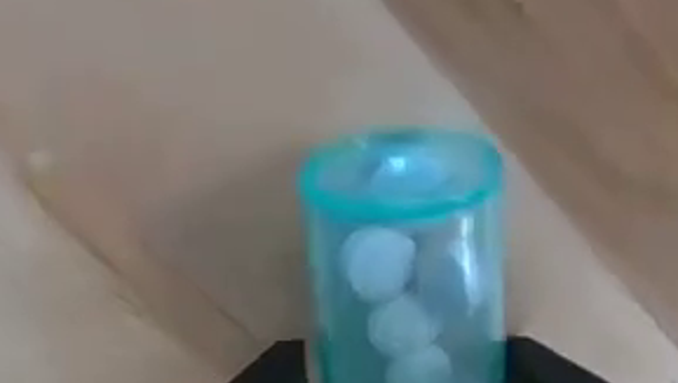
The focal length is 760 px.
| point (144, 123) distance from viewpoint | 94mm |
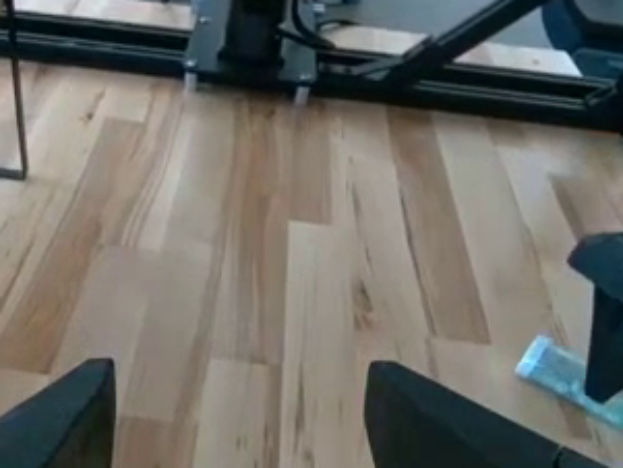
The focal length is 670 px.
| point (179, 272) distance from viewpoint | 449mm |
